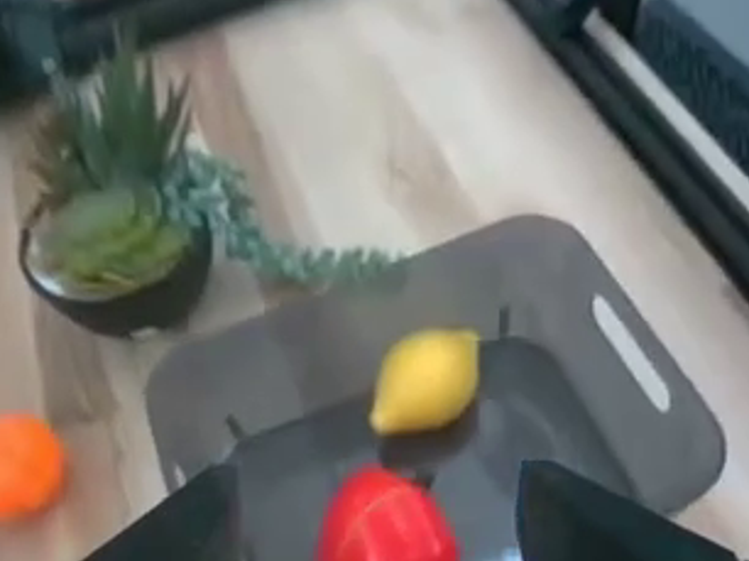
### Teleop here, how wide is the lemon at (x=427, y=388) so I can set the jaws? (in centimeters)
4.4

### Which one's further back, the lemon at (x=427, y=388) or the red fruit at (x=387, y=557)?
lemon

